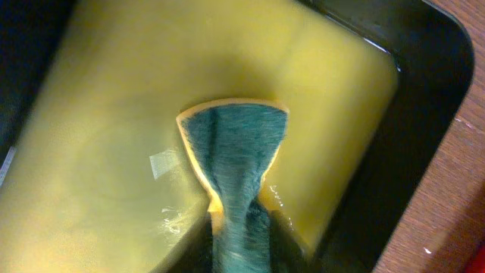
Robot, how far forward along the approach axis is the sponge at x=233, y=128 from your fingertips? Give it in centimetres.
3.6

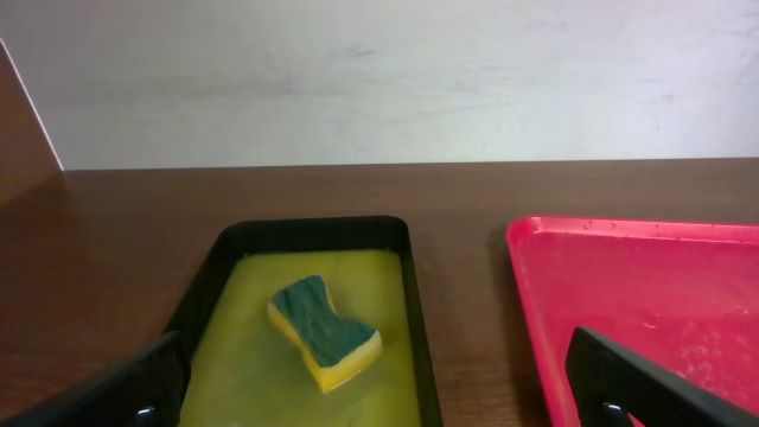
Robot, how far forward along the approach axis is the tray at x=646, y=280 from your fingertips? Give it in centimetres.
22.9

